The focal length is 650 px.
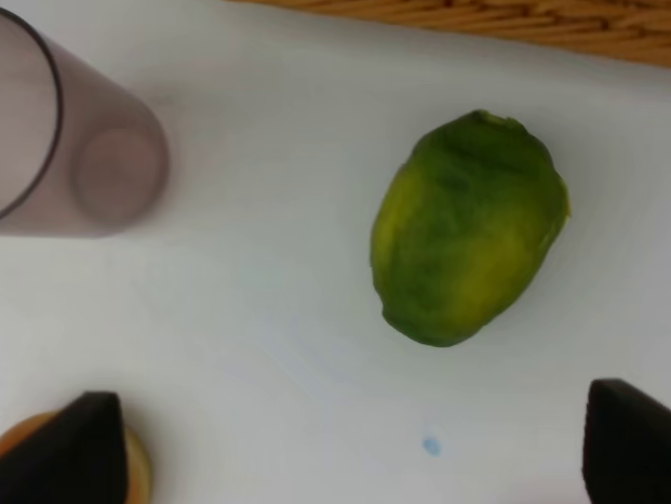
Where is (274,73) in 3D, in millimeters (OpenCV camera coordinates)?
(-23, -69, 251)

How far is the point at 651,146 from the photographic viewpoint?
0.785 ft

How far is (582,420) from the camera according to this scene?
0.235m

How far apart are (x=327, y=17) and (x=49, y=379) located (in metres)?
0.174

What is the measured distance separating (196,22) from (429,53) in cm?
9.1

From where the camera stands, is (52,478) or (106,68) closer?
(52,478)

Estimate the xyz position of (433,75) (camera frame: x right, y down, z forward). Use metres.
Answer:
(0.037, -0.067, 0.248)

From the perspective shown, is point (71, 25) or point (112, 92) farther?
point (71, 25)

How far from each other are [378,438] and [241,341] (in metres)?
0.062

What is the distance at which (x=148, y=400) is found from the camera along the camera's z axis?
24.6cm

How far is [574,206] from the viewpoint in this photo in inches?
9.42

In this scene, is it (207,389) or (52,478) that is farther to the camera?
(207,389)

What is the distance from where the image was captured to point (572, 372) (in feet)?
0.771

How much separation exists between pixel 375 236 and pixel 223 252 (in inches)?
2.29

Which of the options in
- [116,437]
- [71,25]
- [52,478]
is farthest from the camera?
[71,25]

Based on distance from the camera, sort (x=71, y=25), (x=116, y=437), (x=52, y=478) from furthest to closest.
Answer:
(x=71, y=25)
(x=116, y=437)
(x=52, y=478)

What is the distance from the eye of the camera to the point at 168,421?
0.245 meters

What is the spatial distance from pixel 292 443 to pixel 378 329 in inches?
2.09

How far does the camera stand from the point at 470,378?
0.779 ft

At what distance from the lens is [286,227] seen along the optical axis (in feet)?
0.808

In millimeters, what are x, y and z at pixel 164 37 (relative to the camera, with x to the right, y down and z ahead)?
(-67, -84, 256)

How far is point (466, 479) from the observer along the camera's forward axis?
0.774ft

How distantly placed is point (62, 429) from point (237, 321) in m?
0.145
